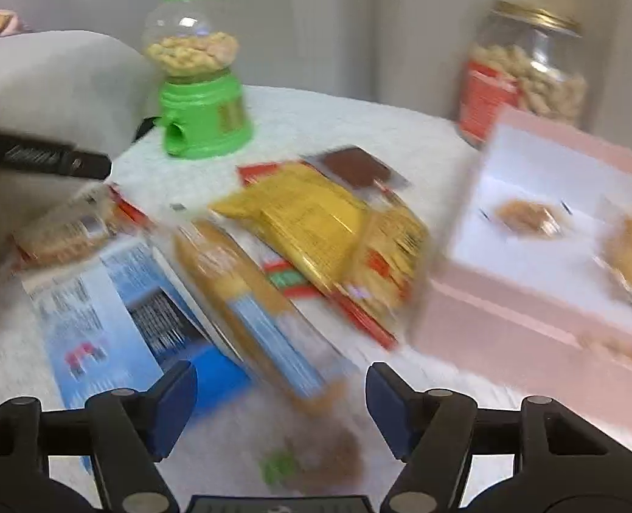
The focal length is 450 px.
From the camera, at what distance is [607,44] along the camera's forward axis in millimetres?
324

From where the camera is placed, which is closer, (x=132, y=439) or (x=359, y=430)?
(x=132, y=439)

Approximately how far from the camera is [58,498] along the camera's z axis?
5.0cm

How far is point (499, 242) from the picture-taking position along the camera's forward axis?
301mm

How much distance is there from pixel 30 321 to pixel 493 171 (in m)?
0.37

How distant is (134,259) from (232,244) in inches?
2.57

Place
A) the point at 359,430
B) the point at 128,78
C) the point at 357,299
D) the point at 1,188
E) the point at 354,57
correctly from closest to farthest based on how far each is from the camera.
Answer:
the point at 359,430
the point at 357,299
the point at 1,188
the point at 128,78
the point at 354,57

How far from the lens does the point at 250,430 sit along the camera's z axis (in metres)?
0.20

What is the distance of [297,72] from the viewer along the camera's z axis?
1.583 ft

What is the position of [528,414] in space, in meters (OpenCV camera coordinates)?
(0.044, 0.032, 0.081)

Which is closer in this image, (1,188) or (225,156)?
(1,188)

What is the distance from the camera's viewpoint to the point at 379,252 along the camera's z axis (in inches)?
10.00

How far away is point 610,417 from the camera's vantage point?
19.0 cm

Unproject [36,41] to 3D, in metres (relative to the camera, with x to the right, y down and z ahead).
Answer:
(-0.255, -0.203, 0.323)

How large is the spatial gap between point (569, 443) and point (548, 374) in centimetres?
13.9

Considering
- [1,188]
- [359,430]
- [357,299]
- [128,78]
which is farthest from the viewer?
[128,78]

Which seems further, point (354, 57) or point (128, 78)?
point (354, 57)

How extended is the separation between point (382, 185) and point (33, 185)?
0.939 ft

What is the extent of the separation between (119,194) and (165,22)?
0.491 feet

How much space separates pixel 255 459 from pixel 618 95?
1.454 feet

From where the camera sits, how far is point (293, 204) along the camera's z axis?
280mm

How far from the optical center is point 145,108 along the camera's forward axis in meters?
0.41

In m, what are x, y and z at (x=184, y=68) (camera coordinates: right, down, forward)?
(-0.105, -0.153, 0.330)
